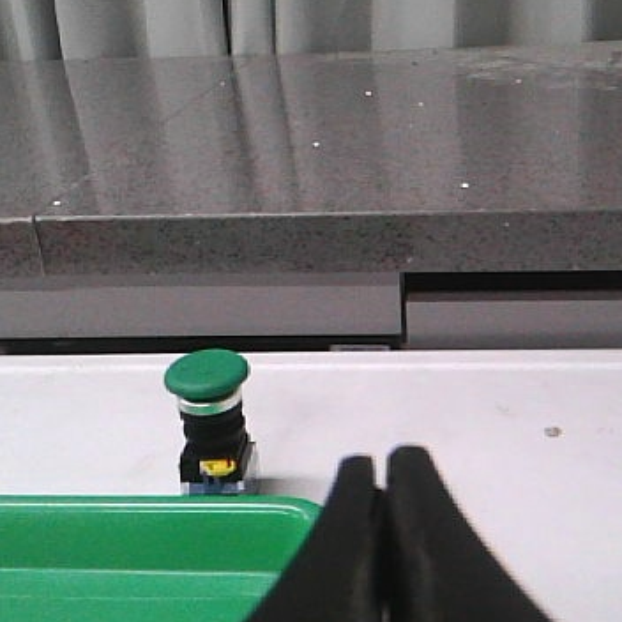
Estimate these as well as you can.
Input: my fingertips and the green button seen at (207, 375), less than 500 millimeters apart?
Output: Yes.
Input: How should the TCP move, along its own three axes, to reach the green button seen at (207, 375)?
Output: 81 millimeters to the left, then 107 millimeters down, then 253 millimeters forward.
